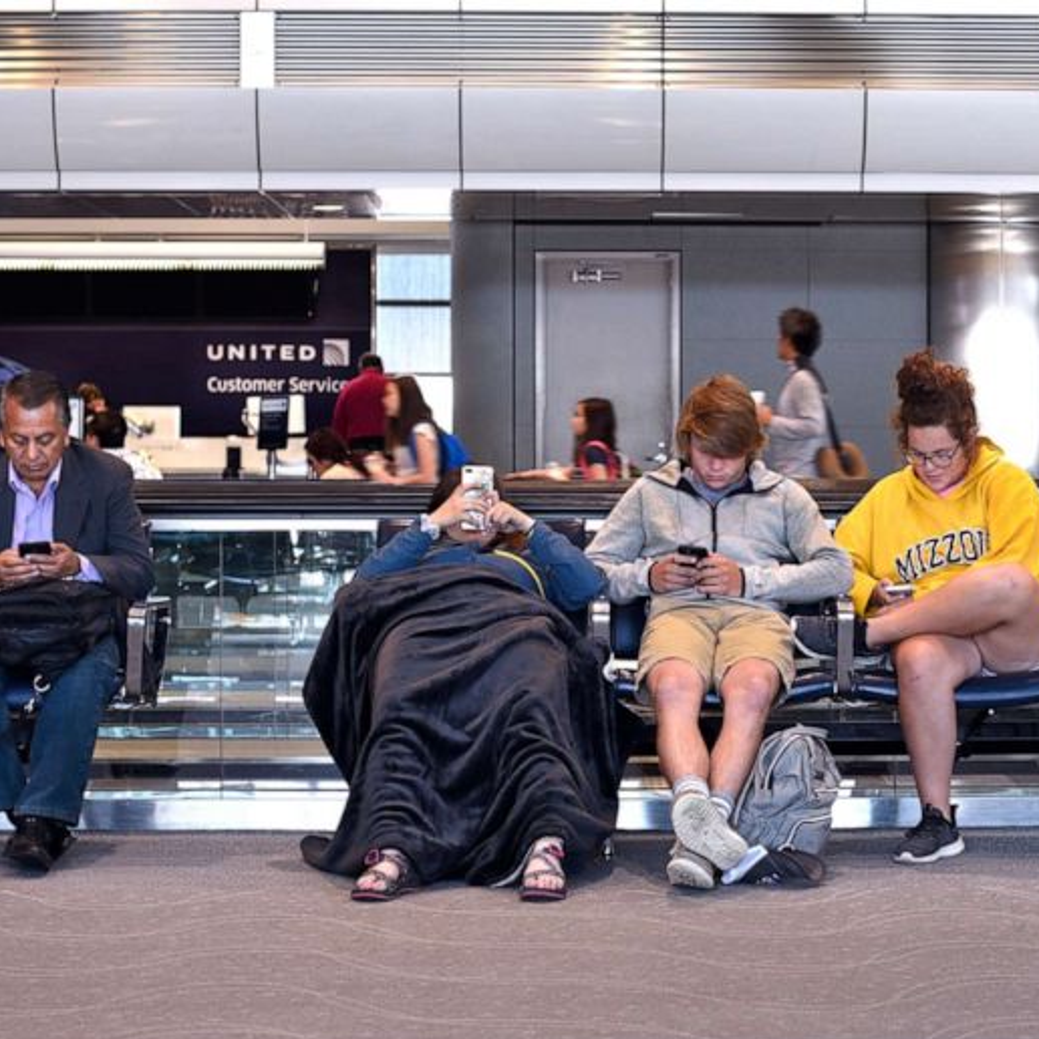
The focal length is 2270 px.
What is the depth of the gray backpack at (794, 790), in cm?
533.6
